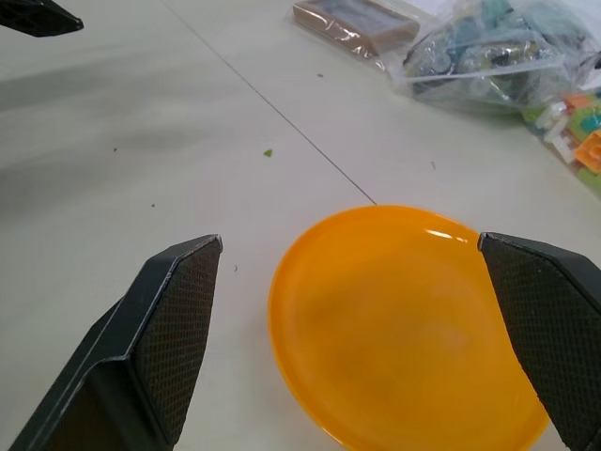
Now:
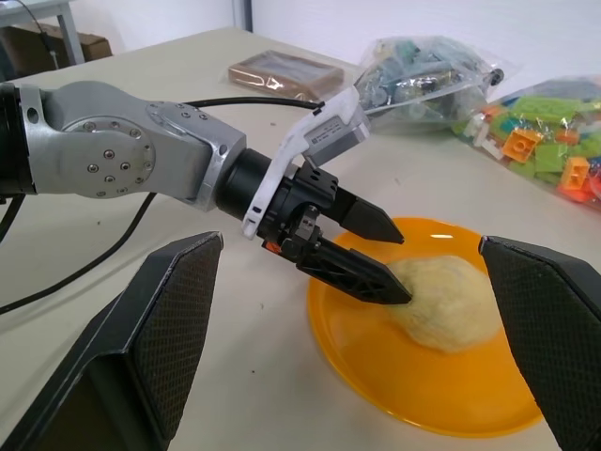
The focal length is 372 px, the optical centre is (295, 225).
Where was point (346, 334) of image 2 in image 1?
[300, 319]
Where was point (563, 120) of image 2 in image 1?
out of view
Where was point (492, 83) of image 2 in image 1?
[597, 65]
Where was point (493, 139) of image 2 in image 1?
[568, 137]
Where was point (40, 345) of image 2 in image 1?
[24, 255]
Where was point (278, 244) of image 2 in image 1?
moved
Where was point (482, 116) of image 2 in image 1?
[562, 105]
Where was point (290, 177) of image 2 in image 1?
moved
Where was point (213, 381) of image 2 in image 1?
hidden
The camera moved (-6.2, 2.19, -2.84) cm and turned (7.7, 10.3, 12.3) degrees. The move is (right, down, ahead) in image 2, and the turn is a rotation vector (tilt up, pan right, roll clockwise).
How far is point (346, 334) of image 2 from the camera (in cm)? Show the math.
Same point in image 1: (300, 319)
Lens distortion: small
With the camera's turn undone = (300, 319) rotated by (-7.7, -10.3, -12.3) degrees = (258, 379)
Disparity in x = 258 - 346 = -88 px
Pixels from centre = 258 - 295 = -37 px
Depth = (focal length * move right - pixels from centre * move ahead) / disparity = (372 * (-6.2) - (-37) * (-2.84)) / (-88) = (-2306.4 - 105.08) / (-88) = -2411.48 / (-88) = 27.4 cm
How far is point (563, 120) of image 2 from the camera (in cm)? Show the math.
Same point in image 1: out of view, so can't triangulate
Depth: about 43.0 cm
